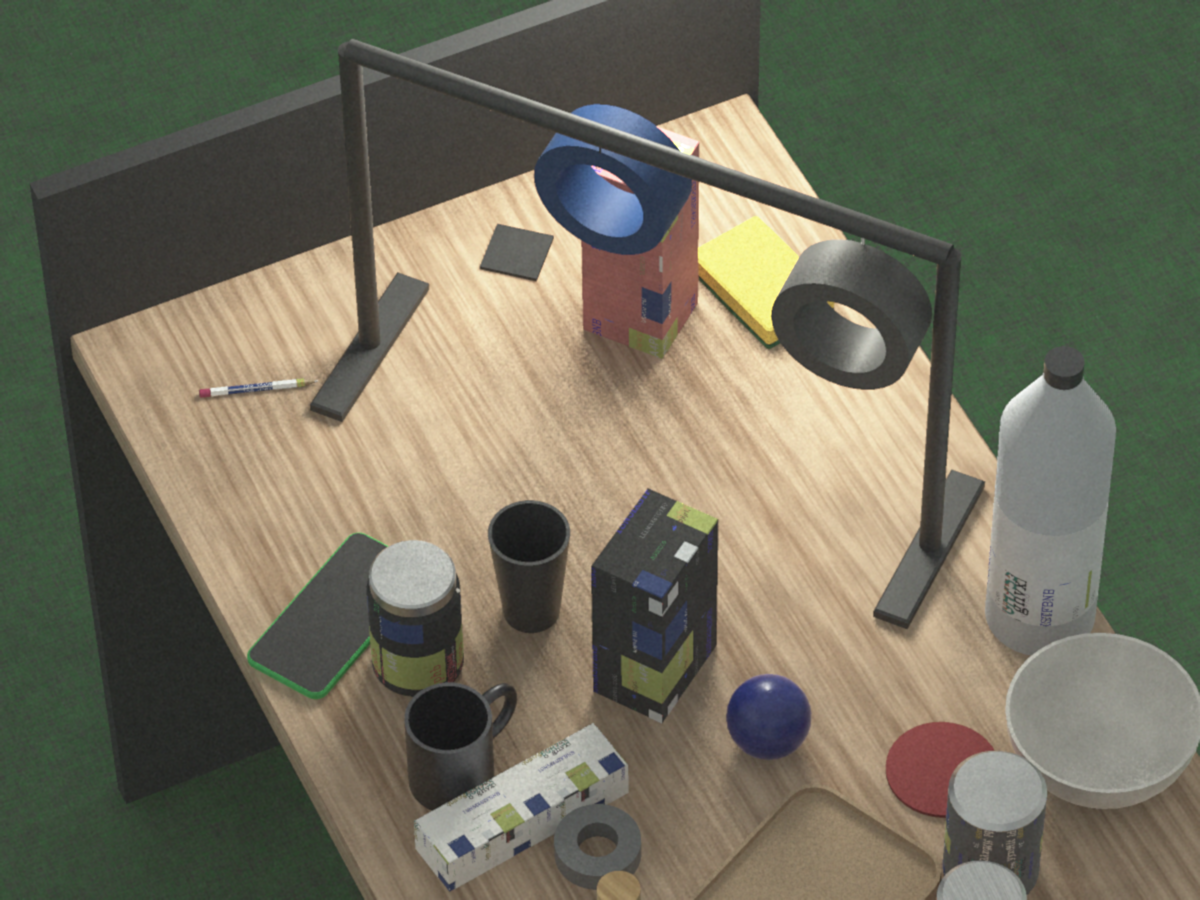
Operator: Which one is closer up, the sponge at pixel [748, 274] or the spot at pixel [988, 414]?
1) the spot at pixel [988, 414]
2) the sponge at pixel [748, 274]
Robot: 2
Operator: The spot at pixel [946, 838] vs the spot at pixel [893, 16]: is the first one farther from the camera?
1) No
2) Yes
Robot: 1
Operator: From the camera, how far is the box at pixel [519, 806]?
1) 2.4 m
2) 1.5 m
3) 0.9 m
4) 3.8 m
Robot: 4
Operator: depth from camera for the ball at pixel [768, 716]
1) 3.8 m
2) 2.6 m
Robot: 1
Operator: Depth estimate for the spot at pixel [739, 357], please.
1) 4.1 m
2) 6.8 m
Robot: 1
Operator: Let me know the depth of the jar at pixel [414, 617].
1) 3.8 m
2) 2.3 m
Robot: 1
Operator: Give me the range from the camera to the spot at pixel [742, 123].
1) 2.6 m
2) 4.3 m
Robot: 2
